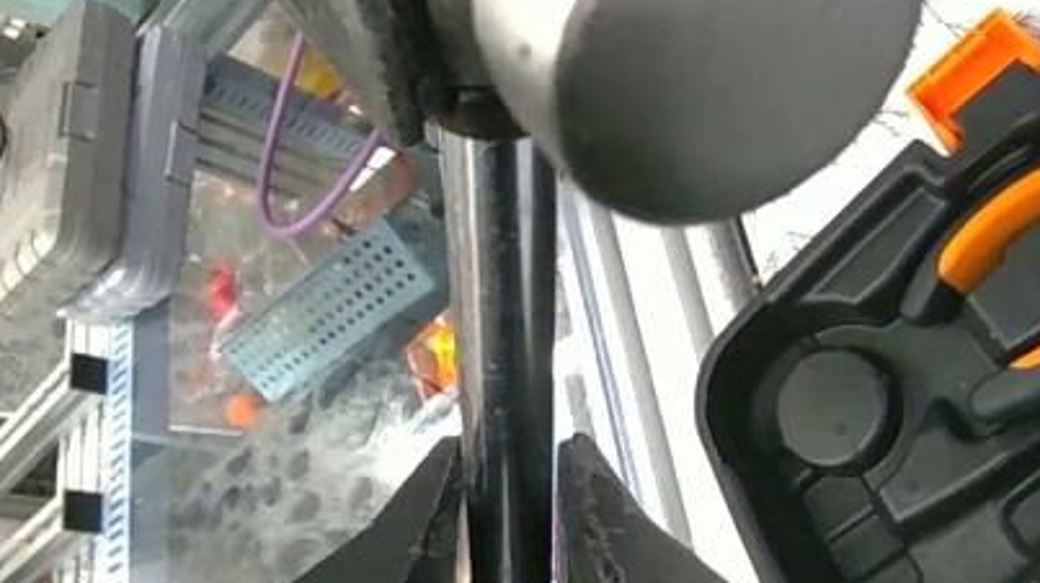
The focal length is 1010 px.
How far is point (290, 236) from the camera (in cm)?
58.2
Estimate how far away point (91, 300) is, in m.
0.66
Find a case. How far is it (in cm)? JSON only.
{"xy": [55, 233], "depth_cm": 60.3}
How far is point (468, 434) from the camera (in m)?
0.11
